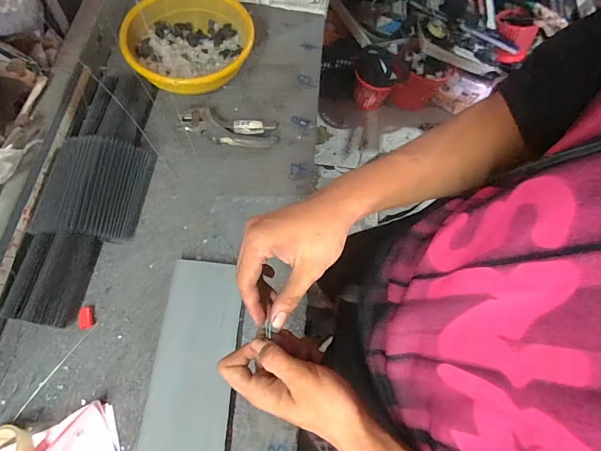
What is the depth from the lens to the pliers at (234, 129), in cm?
65.7
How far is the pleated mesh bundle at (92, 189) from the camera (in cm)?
57.2
